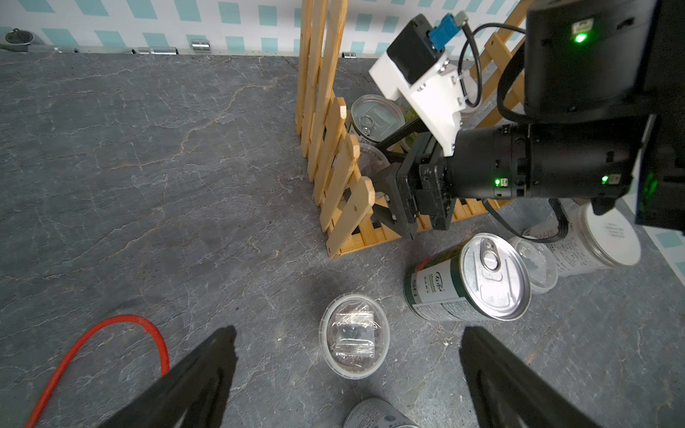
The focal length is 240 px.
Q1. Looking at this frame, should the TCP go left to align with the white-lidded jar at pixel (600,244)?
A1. no

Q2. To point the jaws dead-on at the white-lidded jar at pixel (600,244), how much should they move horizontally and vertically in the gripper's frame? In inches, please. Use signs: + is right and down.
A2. +12.5, +3.4

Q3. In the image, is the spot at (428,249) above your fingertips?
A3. yes

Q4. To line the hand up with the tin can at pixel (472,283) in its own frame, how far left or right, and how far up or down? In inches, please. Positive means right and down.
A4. +4.4, +2.6

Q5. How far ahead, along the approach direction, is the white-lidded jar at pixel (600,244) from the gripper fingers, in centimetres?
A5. 18.4

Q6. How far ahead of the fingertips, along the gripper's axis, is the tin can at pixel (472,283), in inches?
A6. 3.9

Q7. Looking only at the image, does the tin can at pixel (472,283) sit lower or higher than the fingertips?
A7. higher

